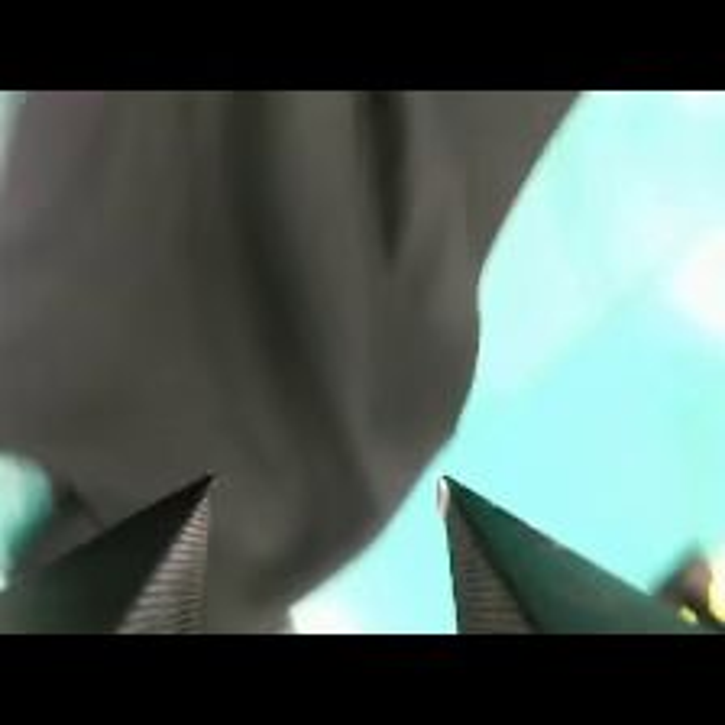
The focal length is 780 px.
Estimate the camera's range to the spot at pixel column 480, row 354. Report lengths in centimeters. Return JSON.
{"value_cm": 34.2}

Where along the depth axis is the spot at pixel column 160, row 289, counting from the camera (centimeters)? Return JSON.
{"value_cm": 27.5}

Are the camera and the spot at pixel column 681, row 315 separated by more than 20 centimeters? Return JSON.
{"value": true}

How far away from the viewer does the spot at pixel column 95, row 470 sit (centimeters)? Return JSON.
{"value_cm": 28.8}

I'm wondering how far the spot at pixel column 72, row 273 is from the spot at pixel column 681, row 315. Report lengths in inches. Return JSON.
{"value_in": 11.1}

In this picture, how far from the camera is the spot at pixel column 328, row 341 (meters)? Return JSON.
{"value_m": 0.301}

